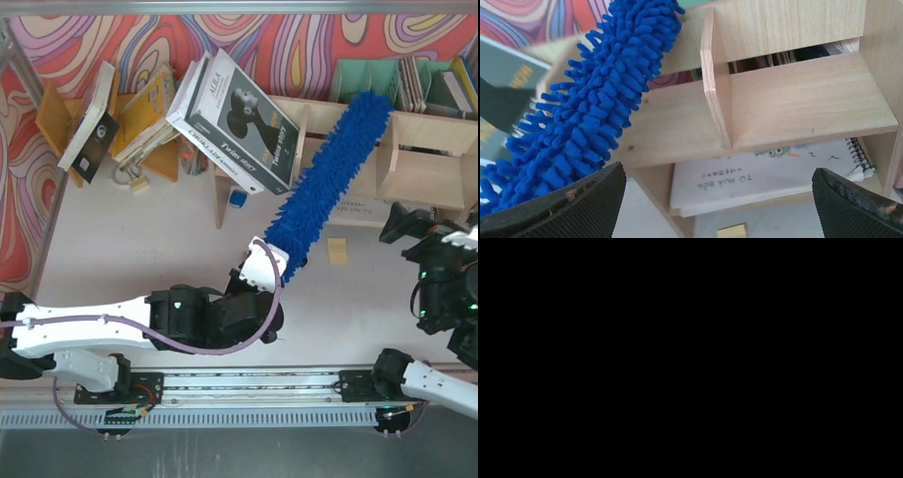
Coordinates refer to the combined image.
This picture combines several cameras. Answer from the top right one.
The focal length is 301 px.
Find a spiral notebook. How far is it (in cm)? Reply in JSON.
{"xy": [775, 172], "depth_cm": 44.5}
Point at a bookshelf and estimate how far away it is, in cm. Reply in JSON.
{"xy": [798, 103], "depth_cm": 36.9}
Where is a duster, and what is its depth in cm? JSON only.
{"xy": [594, 120], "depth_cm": 24.9}
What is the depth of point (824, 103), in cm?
36.0
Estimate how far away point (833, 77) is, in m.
0.39
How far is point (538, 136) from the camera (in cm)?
25.1
